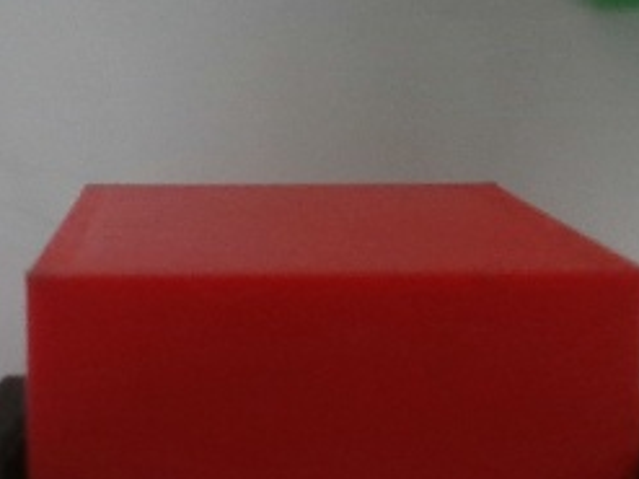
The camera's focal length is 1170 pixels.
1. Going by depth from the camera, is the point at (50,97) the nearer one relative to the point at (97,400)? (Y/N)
N
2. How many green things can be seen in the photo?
Just one
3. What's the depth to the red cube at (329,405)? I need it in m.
approx. 0.098 m
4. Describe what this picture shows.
A red block seen up close fills much of the lower part of the view against a plain grey surface, with a bit of something green at the top right corner and dark parts at the lower edges.
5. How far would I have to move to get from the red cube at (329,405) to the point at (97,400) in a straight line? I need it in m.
approx. 0.019 m
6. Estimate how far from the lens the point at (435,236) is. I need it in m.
approx. 0.118 m
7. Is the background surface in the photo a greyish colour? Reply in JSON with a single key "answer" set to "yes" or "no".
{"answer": "yes"}
